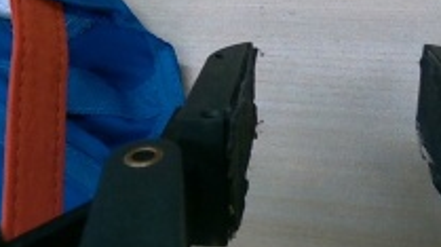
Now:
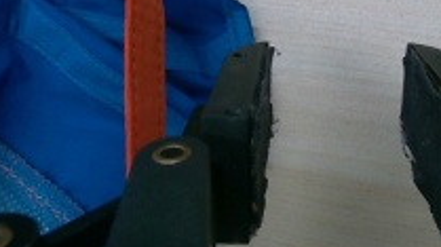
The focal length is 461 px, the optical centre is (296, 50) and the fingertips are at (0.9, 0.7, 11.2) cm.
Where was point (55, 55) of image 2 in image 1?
out of view
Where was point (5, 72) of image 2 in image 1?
out of view
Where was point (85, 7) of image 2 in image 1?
out of view
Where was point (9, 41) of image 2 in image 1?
out of view
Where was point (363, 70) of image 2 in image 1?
[298, 102]
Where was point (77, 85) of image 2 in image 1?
out of view
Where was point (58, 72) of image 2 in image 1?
out of view
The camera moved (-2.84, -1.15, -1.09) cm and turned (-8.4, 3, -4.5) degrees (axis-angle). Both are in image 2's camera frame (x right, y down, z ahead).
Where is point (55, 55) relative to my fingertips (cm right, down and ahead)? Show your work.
Same point in image 1: out of view, so can't triangulate
Depth by eye: about 14.0 cm
Right of the camera = (x - centre x) * depth / focal length = (55 - 296) * 14.0 / 461 = -7.3 cm
Down from the camera = (y - centre y) * depth / focal length = (55 - 50) * 14.0 / 461 = 0.2 cm
From the fingertips = (right, down, depth) - fingertips = (-7.3, 0.2, 14.0) - (0.9, 0.7, 11.2) = (-8.2, -0.5, 2.8) cm
Between the fingers? no
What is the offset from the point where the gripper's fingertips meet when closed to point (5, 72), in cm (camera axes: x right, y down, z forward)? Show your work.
Same point in image 1: out of view, so can't triangulate
Depth by eye: about 13.9 cm
Right of the camera = (x - centre x) * depth / focal length = (5 - 296) * 13.9 / 461 = -8.8 cm
Down from the camera = (y - centre y) * depth / focal length = (72 - 50) * 13.9 / 461 = 0.7 cm
From the fingertips = (right, down, depth) - fingertips = (-8.8, 0.7, 13.9) - (0.9, 0.7, 11.2) = (-9.7, 0.0, 2.7) cm
Between the fingers? no
